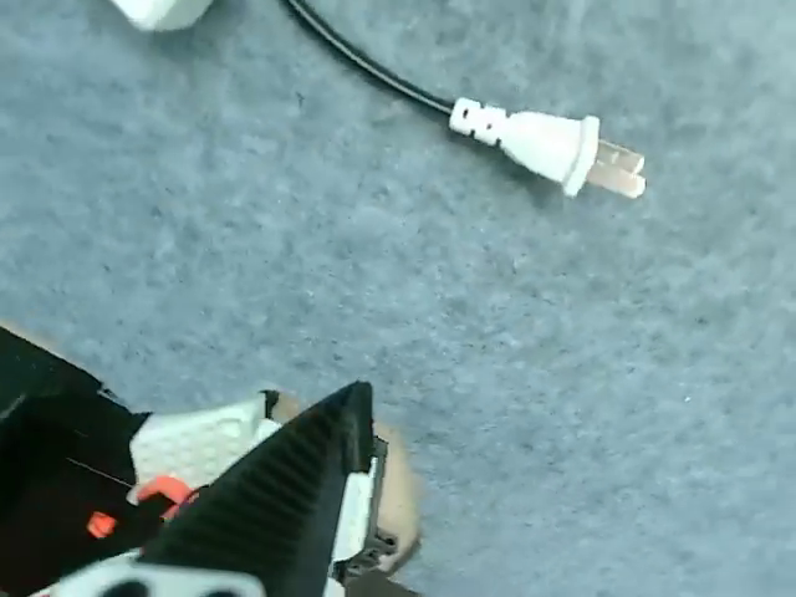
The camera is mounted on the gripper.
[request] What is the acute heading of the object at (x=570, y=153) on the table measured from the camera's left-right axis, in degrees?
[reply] 22°
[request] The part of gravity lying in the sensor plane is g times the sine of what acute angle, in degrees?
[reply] 33°
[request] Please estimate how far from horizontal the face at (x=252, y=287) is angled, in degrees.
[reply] 0°
